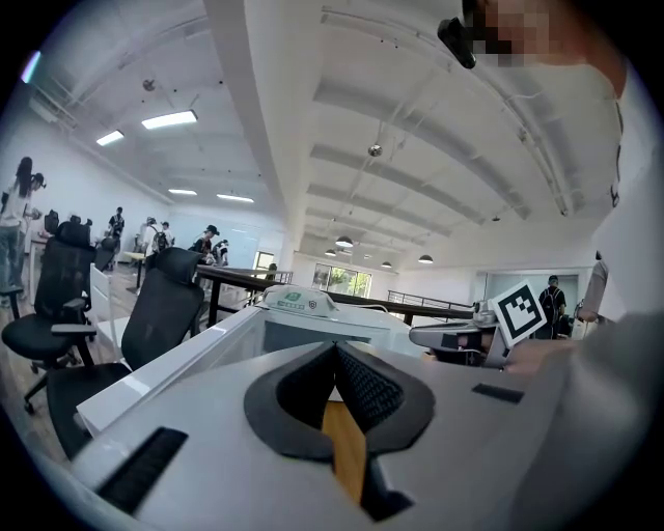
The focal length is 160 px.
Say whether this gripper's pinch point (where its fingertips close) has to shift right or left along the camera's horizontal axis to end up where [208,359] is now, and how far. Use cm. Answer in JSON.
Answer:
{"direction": "left", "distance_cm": 14.4}

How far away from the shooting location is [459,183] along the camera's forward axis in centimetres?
281.2

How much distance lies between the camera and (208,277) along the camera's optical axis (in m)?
0.83

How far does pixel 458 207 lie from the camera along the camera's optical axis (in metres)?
3.60

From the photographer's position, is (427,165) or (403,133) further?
(427,165)

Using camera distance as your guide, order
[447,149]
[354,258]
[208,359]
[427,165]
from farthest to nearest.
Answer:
[354,258] > [427,165] > [447,149] > [208,359]

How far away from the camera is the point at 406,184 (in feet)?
10.91

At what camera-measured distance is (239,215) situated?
4643mm

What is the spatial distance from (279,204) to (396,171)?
8.985 ft

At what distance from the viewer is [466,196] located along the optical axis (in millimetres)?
3167

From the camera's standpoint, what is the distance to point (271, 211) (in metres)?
4.70

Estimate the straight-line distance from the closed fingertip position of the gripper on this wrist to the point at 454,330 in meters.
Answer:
0.20

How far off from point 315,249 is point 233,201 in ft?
10.97

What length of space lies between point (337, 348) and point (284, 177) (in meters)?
2.39

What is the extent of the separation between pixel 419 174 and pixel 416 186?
14.16 inches

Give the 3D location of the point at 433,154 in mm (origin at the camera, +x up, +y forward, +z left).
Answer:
(2121, 2318, -1917)

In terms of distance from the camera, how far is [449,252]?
16.347ft

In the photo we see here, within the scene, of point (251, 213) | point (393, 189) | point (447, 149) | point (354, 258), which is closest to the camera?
point (447, 149)

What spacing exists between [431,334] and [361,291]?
219.40 inches

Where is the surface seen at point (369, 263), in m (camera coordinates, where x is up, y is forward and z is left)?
(0.028, 5.883, -1.418)

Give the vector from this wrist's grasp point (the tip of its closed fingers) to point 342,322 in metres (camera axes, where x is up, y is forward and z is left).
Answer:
(-0.091, 0.269, -0.017)

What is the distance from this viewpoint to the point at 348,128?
2.26 m

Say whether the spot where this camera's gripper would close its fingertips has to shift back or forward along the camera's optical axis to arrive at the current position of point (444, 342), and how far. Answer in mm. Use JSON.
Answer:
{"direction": "forward", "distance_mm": 82}

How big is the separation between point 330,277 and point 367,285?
141.9 centimetres

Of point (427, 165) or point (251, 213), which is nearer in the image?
point (427, 165)

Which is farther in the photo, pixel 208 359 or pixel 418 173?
pixel 418 173

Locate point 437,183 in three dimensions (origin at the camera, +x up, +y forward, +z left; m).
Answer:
(1.976, 3.117, -2.521)
